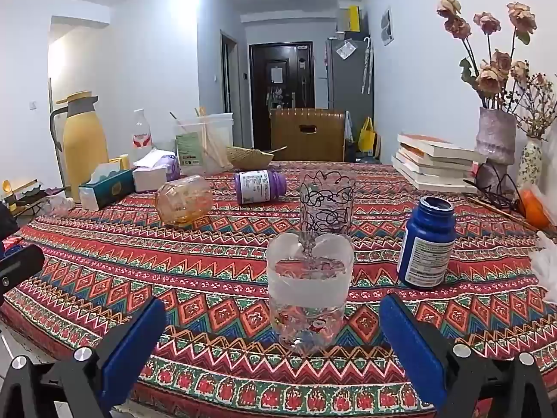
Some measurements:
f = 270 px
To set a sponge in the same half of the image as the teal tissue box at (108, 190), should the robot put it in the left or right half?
left

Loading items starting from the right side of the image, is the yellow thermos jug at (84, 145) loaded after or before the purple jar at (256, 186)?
after

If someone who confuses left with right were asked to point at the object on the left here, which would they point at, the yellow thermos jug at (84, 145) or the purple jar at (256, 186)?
the purple jar

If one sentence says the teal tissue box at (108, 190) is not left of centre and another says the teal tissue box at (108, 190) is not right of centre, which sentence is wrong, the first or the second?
the first

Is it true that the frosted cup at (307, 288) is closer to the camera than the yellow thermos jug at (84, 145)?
yes

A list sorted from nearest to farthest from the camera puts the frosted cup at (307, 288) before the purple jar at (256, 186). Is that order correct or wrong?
correct

